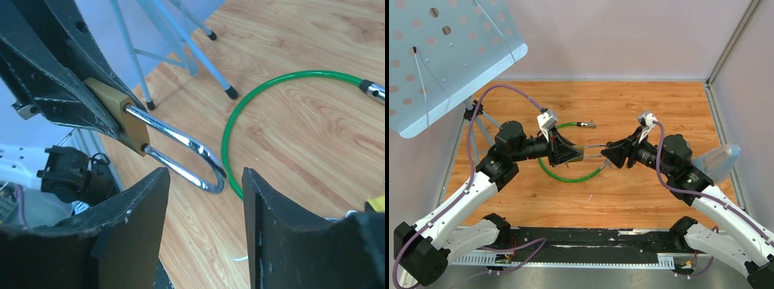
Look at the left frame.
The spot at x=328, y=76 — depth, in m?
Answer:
0.439 m or so.
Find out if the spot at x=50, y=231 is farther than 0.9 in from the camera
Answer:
Yes.
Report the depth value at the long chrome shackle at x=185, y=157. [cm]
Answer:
Roughly 52.1 cm from the viewpoint.
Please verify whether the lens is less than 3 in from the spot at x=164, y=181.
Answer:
No.
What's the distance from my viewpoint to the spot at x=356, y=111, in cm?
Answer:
Somewhere near 38.6 cm.
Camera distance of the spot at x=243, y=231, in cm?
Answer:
38.8 cm from the camera.
